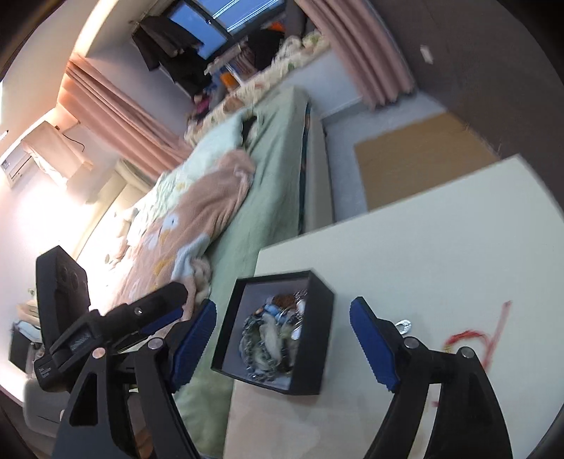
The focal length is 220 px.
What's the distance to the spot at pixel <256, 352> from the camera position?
0.217 m
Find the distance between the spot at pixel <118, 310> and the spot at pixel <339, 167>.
1.223 m
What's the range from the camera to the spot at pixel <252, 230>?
0.441 m
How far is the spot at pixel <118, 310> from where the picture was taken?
0.097 m
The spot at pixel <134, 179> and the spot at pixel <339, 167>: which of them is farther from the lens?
The spot at pixel <134, 179>
